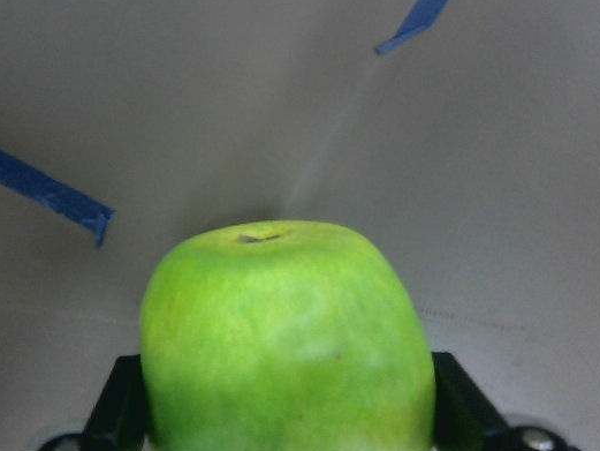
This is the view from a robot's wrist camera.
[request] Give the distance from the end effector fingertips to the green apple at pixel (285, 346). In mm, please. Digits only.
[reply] 36
